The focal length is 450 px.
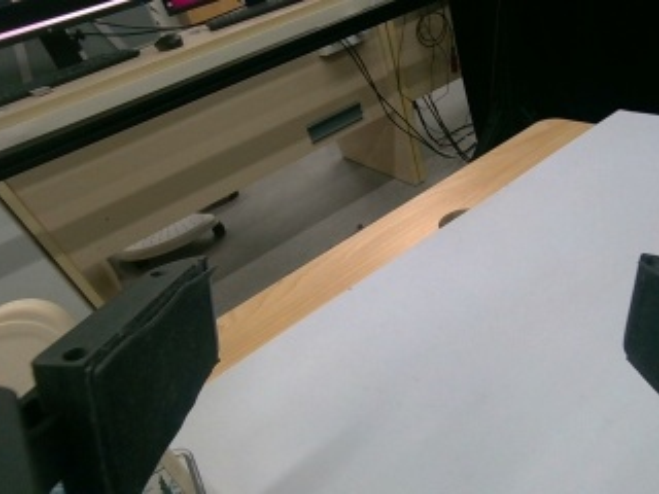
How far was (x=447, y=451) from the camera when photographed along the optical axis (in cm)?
24.7

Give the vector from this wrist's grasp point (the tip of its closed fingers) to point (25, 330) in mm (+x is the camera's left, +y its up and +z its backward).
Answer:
(131, -23, -62)

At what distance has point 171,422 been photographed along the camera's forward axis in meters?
0.08

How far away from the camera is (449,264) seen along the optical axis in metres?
0.38

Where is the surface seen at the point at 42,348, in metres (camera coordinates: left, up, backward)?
(0.106, -0.038, -0.176)

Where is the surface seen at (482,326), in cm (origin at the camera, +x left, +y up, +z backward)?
(-11.0, -5.7, -31.1)

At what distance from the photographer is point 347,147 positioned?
216.4 cm

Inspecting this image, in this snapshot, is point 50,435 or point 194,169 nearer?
point 50,435

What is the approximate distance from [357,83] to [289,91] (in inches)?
9.89

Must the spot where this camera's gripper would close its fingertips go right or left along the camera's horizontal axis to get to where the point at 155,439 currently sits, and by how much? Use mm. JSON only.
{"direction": "left", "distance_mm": 48}

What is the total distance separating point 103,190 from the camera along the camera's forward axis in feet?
4.14

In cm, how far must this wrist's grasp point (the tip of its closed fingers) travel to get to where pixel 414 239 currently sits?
35.2

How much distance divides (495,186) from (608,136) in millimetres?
132

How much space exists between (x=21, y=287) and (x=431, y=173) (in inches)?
55.58

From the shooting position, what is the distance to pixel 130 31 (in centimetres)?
166.6

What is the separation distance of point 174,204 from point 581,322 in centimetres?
127.4

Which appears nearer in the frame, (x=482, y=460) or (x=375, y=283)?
(x=482, y=460)

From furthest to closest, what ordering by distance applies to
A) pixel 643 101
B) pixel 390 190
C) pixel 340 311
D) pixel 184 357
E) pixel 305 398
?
pixel 390 190
pixel 643 101
pixel 340 311
pixel 305 398
pixel 184 357

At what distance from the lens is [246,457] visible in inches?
11.35

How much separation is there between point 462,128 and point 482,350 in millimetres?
1690

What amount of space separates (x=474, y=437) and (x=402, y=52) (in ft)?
5.04

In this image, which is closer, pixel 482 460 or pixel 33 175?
pixel 482 460

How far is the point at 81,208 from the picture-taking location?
1.25 m

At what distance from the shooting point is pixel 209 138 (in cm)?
134.6

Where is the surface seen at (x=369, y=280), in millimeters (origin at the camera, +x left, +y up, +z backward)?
(-36, -30, -392)

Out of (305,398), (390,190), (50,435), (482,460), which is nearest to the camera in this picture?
(50,435)

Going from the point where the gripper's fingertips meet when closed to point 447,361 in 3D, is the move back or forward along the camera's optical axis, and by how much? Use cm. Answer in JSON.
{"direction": "forward", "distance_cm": 18.5}
